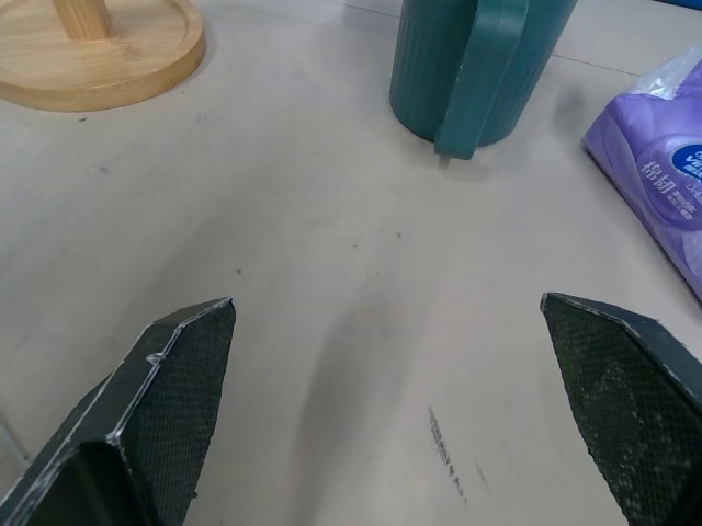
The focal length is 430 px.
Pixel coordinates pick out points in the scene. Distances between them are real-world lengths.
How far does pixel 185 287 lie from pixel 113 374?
96 mm

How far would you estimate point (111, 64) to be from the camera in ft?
0.741

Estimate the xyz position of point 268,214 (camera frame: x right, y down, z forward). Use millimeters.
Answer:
(-32, -20, 182)

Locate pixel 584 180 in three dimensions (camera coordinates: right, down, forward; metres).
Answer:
(0.118, -0.041, 0.212)

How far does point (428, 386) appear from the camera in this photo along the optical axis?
142 millimetres

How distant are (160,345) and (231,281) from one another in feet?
0.304

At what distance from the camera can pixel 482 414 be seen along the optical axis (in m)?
0.137

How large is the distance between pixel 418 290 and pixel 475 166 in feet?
0.271

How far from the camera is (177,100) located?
22.2cm

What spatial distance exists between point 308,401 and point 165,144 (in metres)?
0.141

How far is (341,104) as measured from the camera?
0.756ft

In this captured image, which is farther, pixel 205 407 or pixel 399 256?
pixel 399 256

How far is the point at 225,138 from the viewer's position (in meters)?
0.208

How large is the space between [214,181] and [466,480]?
152mm

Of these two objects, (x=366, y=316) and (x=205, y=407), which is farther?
(x=366, y=316)

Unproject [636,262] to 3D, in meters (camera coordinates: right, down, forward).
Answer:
(0.125, 0.000, 0.184)

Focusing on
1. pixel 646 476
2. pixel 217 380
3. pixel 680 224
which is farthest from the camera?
pixel 680 224

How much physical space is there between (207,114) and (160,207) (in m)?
0.064

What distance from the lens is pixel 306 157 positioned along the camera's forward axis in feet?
0.670

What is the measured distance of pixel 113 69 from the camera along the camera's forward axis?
224mm

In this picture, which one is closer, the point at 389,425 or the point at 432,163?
the point at 389,425

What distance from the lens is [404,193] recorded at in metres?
0.195

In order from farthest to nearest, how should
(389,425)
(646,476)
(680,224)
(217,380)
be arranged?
(680,224), (389,425), (217,380), (646,476)
